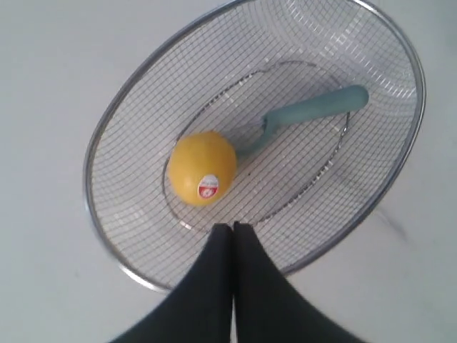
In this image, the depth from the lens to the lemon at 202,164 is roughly 28.4 centimetres.
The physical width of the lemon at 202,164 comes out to 5.7 centimetres.
